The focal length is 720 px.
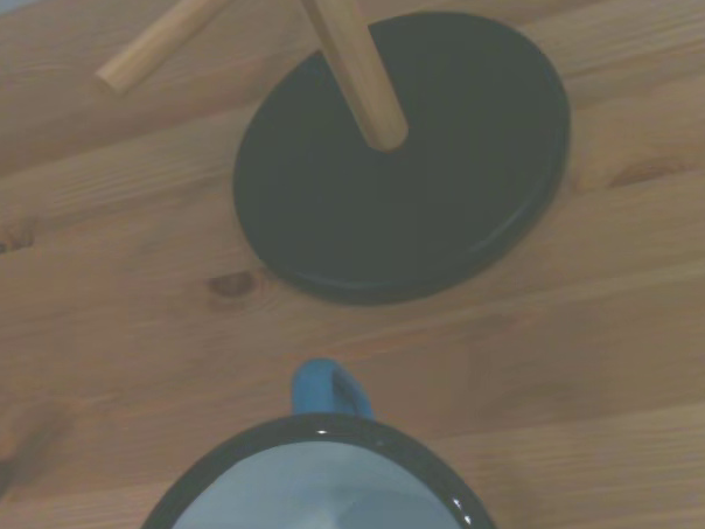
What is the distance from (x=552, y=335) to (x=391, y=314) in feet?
0.210

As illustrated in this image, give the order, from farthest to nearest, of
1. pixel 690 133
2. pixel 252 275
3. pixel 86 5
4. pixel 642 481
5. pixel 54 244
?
pixel 86 5 → pixel 54 244 → pixel 252 275 → pixel 690 133 → pixel 642 481

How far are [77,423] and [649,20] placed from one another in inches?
12.25

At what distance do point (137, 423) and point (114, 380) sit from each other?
0.027m

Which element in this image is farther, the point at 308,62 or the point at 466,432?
the point at 308,62

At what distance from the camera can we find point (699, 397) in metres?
0.240

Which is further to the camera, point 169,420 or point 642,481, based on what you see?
point 169,420

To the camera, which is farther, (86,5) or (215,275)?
(86,5)

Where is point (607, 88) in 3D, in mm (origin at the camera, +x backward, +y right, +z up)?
(-313, 110, 77)

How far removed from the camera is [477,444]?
0.256m

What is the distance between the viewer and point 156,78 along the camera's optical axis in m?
0.424

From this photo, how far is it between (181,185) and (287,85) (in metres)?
0.075

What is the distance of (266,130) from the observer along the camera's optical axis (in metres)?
0.350

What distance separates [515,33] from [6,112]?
0.321 m

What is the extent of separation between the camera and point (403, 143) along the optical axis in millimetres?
315

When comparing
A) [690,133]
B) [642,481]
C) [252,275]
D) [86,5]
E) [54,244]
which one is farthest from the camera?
[86,5]

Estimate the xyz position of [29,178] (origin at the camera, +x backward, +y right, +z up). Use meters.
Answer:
(-0.418, -0.186, 0.050)

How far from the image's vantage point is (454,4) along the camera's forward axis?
37.1 centimetres

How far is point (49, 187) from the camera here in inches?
16.05

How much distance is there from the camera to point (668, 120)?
0.968 feet

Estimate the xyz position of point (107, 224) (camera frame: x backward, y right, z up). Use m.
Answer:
(-0.377, -0.128, 0.021)

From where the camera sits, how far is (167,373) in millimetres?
317

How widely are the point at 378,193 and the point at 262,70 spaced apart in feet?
0.437
